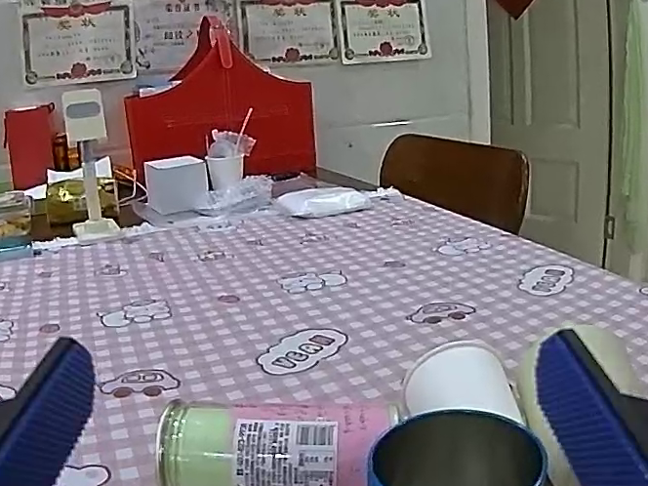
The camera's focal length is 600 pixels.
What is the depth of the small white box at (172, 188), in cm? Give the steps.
True span ≈ 11.8 cm
Edges: (146, 191), (209, 185)
Apparent span = √((209 - 146)² + (191 - 185)²) = 63 px
Distance = focal length × true span / apparent span = 600 × 11.8 / 63 = 112.4 cm
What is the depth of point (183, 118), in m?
1.245
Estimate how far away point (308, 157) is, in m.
1.376
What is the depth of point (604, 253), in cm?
234.9
